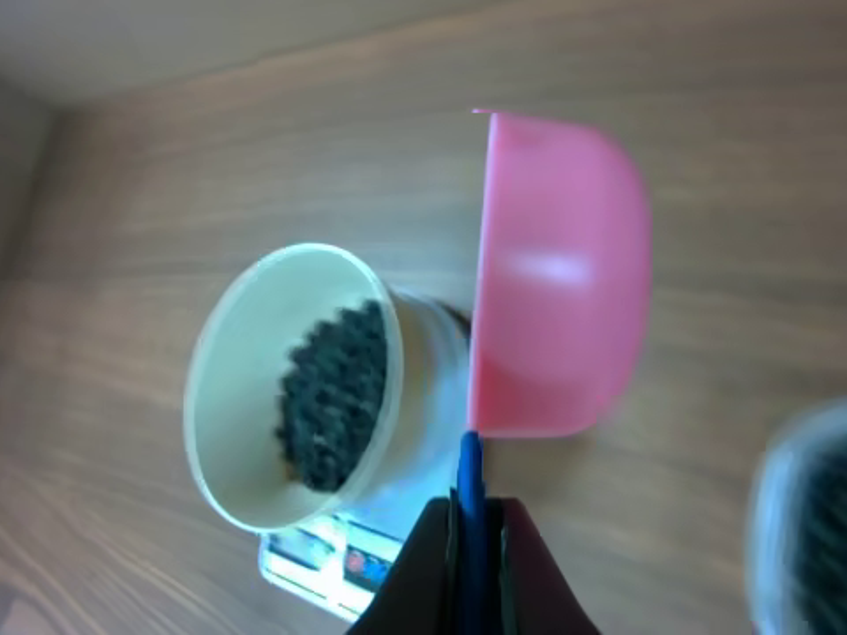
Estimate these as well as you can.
How far forward until the jaws are level with the scale at [329, 558]?
Answer: About 8.3 inches.
Is the scale at [329, 558] to the gripper's left or to its right?
Answer: Left.
Using the camera on my hand, how far up or down is the scale at [329, 558] from where I point?
Answer: 9.3 inches down.
